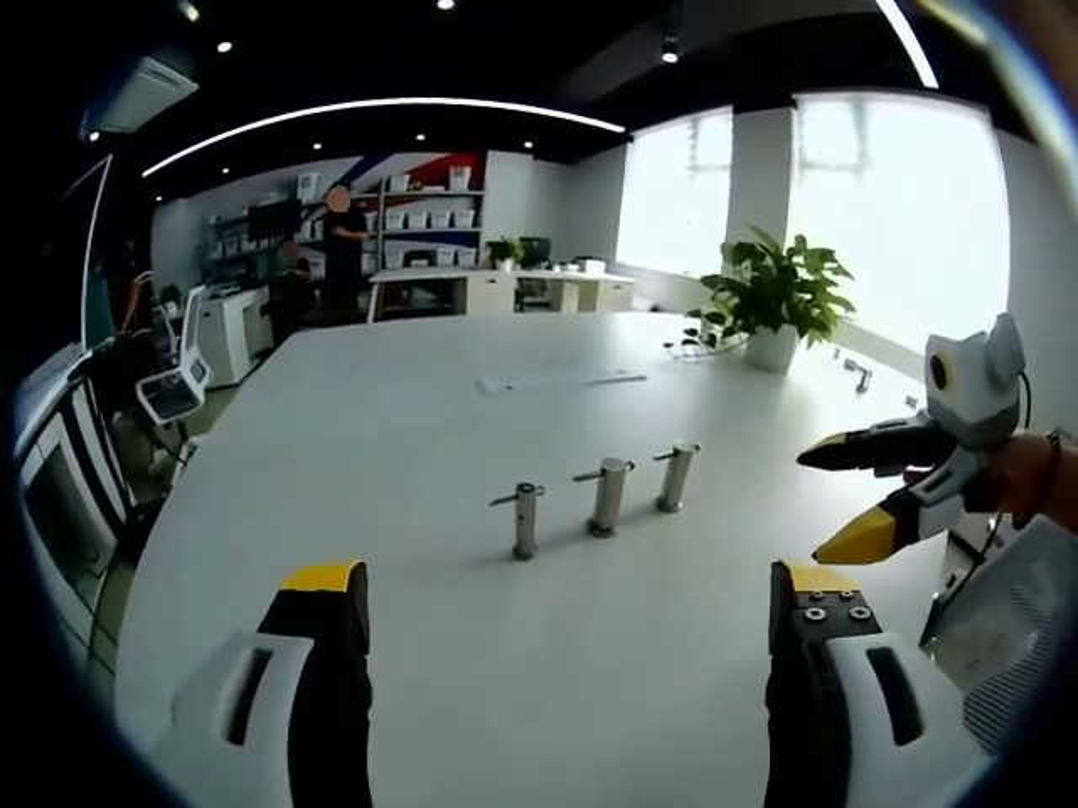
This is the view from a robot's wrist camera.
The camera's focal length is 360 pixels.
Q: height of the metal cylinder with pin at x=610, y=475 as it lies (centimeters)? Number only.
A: 6.4
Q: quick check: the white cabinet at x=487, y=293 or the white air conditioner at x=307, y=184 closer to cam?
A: white cabinet
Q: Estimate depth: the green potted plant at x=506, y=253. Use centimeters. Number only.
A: 309.5
